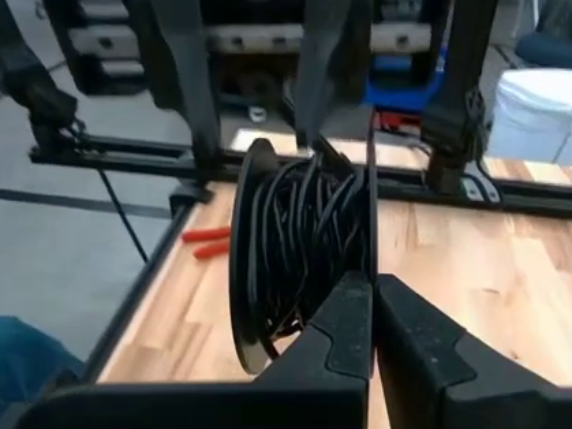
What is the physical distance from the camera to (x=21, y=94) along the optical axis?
0.657 m

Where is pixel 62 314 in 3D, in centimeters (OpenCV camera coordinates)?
(-69.8, 31.6, 145.9)

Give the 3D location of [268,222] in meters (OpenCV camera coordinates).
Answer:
(-0.005, 0.002, 0.125)

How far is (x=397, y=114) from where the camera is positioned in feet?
6.862

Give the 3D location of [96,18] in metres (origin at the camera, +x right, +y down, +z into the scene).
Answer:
(-0.075, -0.078, 0.183)

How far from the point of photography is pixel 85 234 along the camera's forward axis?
1.783 metres

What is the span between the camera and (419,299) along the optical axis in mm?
86

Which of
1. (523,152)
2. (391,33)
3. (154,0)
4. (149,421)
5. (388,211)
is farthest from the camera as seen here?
(523,152)

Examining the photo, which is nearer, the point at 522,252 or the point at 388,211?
the point at 522,252

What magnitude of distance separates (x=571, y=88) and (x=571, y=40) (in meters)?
1.222

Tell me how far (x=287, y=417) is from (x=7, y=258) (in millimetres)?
1911

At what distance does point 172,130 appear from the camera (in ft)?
8.236

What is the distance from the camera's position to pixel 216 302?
494mm

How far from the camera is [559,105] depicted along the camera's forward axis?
1.509 meters

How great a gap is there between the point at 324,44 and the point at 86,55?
10.0 cm

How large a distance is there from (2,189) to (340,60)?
87.14 inches

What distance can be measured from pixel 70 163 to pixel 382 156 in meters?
0.505

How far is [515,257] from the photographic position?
56.0cm

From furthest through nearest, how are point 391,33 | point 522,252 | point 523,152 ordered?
point 523,152
point 522,252
point 391,33

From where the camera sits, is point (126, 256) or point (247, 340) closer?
point (247, 340)

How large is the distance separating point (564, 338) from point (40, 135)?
2.486 feet

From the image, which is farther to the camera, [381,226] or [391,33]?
[381,226]

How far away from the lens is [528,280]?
52.4 centimetres
